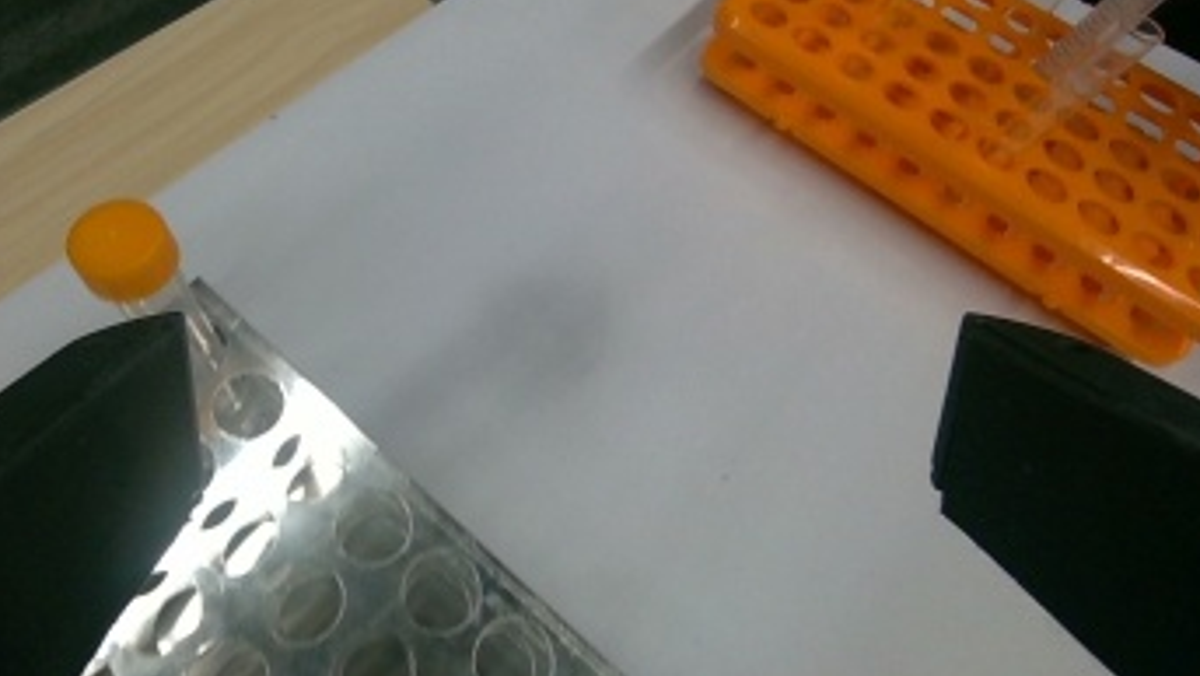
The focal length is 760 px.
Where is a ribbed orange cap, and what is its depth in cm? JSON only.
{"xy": [124, 243], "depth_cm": 16.1}
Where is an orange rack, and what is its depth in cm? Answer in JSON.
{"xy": [1093, 211], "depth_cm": 30.9}
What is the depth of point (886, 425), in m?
0.301
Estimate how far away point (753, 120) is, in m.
0.370
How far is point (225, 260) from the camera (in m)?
0.304
